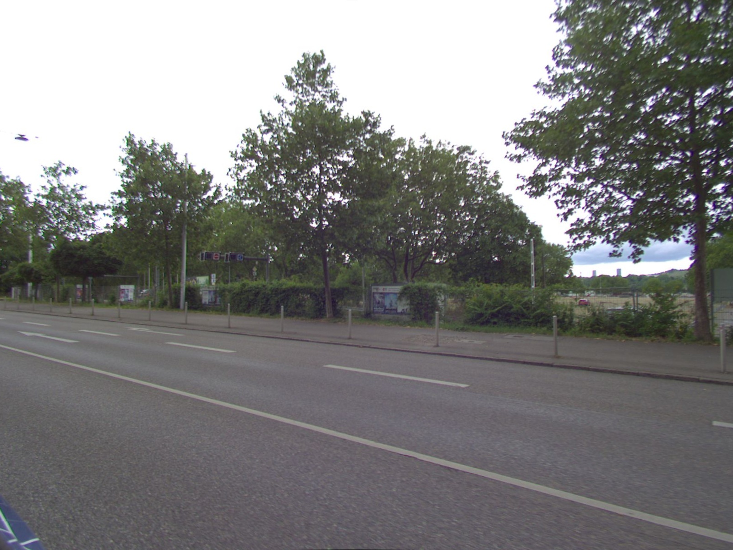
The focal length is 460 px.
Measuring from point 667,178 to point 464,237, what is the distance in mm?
20991

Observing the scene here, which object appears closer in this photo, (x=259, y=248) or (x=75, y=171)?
(x=75, y=171)

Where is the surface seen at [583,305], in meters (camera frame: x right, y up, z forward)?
(6.75, -0.91, 14.42)

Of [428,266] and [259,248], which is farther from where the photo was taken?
[259,248]

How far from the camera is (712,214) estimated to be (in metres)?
10.9

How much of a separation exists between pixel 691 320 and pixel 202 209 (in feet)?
77.7

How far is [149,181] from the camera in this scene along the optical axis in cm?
2380

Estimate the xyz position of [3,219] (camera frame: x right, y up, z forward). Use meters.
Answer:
(-42.95, 6.35, 53.06)

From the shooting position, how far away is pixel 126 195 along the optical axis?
26417mm

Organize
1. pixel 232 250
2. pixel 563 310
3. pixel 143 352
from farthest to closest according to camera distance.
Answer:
pixel 232 250 → pixel 563 310 → pixel 143 352

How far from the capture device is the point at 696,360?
971cm

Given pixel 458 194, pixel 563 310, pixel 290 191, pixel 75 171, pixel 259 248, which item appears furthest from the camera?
pixel 259 248

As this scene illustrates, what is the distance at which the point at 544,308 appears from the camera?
15200mm

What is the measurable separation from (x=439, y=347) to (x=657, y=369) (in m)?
4.83

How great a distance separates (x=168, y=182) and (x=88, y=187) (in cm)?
2045

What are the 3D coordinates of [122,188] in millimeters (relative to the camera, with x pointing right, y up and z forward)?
(-14070, 4869, 25978)

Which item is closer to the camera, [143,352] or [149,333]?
[143,352]

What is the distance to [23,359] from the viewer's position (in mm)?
9416

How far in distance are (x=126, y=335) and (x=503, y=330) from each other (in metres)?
12.4

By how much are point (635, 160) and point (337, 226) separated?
10.4m

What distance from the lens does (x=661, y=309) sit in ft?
44.9

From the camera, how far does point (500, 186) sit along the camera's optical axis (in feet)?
122

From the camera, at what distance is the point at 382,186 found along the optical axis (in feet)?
68.1
